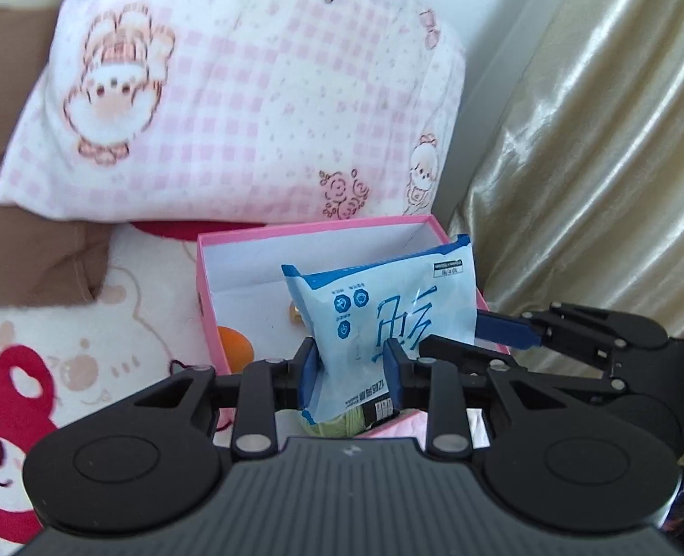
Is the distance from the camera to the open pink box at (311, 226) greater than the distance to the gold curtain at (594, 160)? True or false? False.
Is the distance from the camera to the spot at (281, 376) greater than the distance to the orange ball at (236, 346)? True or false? False.
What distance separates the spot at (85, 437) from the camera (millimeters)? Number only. 52
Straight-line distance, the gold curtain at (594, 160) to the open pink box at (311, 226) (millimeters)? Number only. 589
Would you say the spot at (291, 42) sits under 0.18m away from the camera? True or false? False.
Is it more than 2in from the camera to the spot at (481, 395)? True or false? True.
